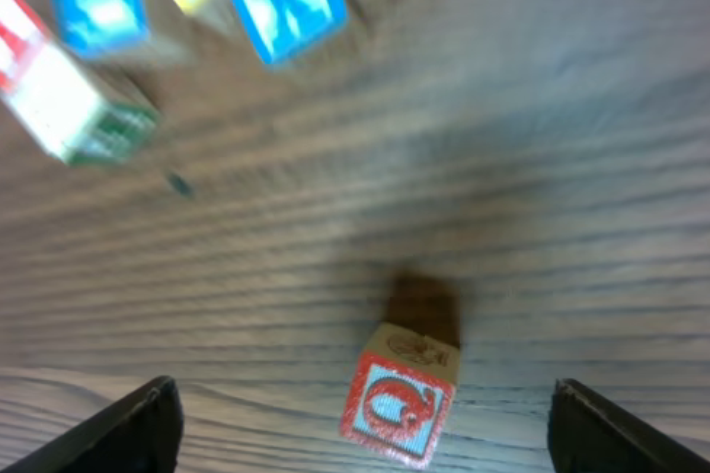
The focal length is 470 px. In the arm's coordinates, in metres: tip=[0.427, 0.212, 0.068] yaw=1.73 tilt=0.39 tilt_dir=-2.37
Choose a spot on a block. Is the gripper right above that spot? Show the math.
Block: at (403, 386)
Spot straight below the gripper: (411, 308)
Gap right in the image ≈ 0.002 m
Gap up in the image ≈ -0.014 m
Image right, in the arm's axes = (cos(yaw), sin(yaw)) = (cos(1.73), sin(1.73)) = (-0.159, 0.987)
Image up, in the arm's axes = (-sin(yaw), cos(yaw)) = (-0.987, -0.159)
Move = gap right × image right + gap up × image up = 0.002 × (-0.159, 0.987) + (-0.014) × (-0.987, -0.159) = (0.013, 0.004) m
Goal = tip + move = (0.427, 0.212) + (0.013, 0.004) = (0.440, 0.216) m
Length of the move = √(0.013² + 0.004²) = 0.014 m
Lined up (within 0.02 m)? 0.014 < 0.02, so yes
